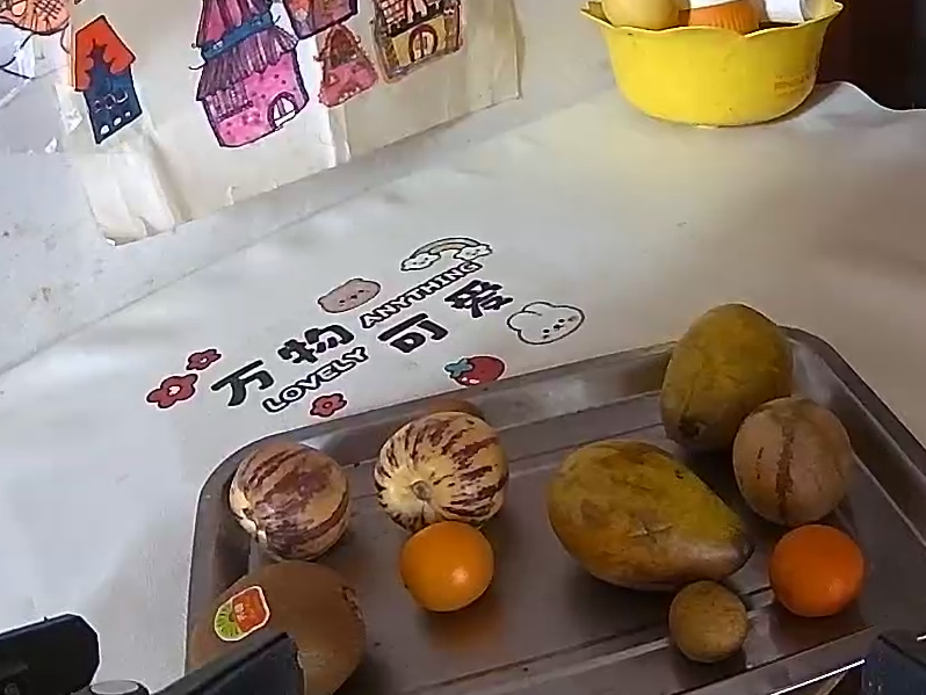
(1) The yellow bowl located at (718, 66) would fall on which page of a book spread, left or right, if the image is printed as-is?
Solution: right
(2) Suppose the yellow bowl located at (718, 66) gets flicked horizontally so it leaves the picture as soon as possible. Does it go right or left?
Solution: right
